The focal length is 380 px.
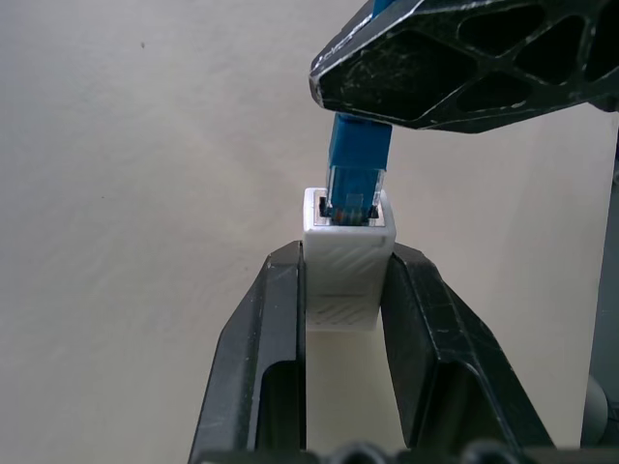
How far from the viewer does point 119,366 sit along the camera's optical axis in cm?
8.9

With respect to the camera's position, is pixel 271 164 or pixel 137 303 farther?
pixel 271 164

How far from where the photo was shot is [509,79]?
0.061 metres

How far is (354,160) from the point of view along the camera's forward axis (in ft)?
0.253

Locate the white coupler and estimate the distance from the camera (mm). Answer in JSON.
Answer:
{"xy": [346, 265], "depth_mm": 87}

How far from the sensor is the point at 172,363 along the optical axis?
0.300 feet

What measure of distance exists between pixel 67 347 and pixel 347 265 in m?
0.068

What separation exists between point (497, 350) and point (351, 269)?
0.035 meters

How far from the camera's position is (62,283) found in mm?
91

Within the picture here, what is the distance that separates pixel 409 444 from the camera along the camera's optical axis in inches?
2.68

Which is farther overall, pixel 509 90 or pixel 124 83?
pixel 124 83

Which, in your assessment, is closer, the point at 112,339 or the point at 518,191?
the point at 112,339

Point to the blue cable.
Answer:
(355, 174)

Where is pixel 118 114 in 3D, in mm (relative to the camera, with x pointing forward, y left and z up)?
(112, 56, 35)

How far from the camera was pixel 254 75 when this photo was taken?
13.6cm

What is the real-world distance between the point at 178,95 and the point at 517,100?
98 millimetres

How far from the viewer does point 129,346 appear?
3.59 inches

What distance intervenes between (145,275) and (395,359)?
2.55 inches

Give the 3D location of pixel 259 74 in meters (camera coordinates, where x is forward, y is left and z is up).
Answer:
(0.137, 0.018, 0.057)
